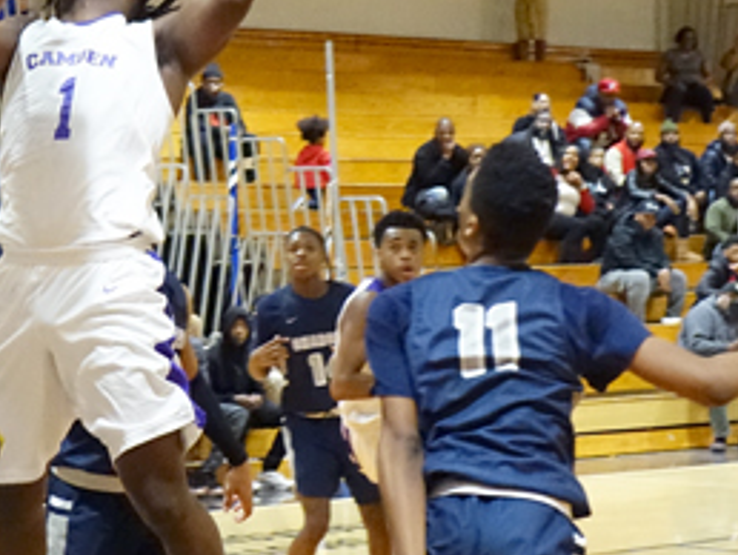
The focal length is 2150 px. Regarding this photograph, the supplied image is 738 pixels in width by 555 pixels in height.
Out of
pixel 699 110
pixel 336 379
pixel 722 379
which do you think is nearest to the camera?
pixel 722 379

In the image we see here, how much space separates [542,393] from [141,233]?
1104mm

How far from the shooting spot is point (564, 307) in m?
4.34

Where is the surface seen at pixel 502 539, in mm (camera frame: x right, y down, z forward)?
(255, 505, 4211)

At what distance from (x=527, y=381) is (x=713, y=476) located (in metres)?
11.7

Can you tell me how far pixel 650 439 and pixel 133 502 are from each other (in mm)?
12616

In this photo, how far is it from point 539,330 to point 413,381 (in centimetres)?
28

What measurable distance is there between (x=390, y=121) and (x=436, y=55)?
2.88 meters

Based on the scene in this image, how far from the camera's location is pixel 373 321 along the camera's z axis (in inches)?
175

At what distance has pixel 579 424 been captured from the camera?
16.8 m

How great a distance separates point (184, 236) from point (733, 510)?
4.34 meters

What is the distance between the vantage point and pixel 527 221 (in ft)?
14.3

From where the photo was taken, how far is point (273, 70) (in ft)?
70.3

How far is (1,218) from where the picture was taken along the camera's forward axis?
495 cm

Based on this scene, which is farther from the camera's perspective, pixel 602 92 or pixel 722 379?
pixel 602 92

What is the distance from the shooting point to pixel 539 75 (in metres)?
24.1

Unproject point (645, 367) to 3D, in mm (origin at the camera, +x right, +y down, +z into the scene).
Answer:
(529, 172, 4190)

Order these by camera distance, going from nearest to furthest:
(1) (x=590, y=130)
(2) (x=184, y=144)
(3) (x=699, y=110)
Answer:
(2) (x=184, y=144) < (1) (x=590, y=130) < (3) (x=699, y=110)

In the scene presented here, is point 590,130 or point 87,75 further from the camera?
point 590,130

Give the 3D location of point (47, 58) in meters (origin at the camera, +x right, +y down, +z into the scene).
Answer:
(-0.75, -0.51, 4.95)

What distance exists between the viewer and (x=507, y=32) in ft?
84.9

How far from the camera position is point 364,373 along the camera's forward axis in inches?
273

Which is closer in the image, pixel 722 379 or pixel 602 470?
pixel 722 379
